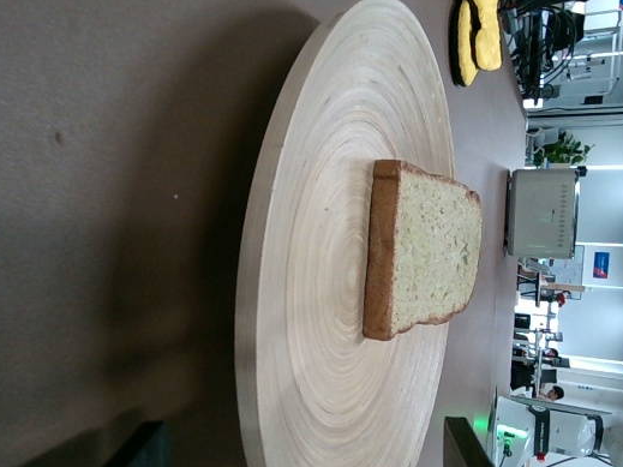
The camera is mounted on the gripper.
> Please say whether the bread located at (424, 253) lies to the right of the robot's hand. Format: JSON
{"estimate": true}
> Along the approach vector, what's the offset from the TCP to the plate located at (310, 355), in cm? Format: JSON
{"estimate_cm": 7.4}
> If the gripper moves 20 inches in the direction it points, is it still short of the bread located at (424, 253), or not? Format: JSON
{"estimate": false}
